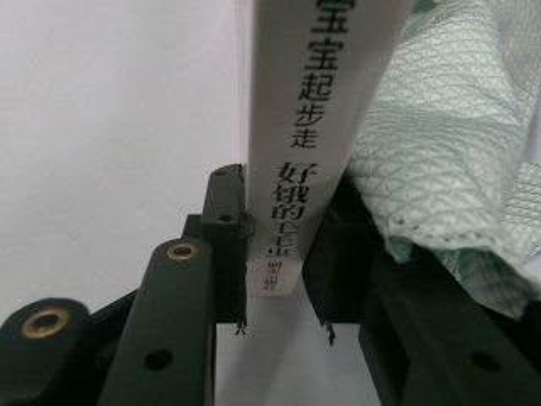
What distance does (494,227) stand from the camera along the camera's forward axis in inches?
2.66

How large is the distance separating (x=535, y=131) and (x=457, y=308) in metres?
0.15

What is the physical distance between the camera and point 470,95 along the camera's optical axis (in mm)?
114

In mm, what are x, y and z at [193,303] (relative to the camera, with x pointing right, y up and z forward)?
(-13, -17, 60)

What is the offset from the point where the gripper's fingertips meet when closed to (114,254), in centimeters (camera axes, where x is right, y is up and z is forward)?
(-5.7, -1.6, 1.0)

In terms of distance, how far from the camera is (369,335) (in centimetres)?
7.9

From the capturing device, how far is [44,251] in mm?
120

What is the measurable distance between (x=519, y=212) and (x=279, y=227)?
99 millimetres

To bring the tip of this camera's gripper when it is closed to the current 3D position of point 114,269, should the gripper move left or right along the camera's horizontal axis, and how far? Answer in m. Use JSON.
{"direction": "left", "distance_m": 0.056}

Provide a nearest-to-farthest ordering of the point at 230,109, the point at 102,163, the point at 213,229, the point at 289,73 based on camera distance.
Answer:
the point at 289,73 → the point at 213,229 → the point at 102,163 → the point at 230,109

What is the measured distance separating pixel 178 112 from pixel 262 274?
9.0 cm

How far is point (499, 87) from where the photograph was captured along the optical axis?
12.0 cm

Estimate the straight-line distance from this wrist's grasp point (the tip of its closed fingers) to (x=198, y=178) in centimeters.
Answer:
4.4

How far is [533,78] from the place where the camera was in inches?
6.77

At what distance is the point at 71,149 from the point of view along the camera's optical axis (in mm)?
141

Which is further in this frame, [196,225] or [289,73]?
[196,225]

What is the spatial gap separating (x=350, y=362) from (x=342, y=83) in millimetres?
89

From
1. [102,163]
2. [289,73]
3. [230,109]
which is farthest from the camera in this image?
[230,109]

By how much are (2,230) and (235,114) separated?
9.9 centimetres

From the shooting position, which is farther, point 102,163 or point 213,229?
point 102,163

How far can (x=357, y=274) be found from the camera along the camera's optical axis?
8.2 cm

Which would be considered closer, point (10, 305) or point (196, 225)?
point (196, 225)

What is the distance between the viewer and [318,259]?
0.09 m

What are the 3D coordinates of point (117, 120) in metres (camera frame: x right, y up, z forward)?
(-0.065, 0.035, 0.151)

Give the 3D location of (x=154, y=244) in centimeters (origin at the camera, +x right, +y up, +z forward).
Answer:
(-4.0, -1.4, 12.6)

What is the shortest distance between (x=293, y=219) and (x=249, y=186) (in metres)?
0.01

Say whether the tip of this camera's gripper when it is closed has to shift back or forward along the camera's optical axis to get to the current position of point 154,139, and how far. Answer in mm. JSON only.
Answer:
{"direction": "forward", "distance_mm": 36}
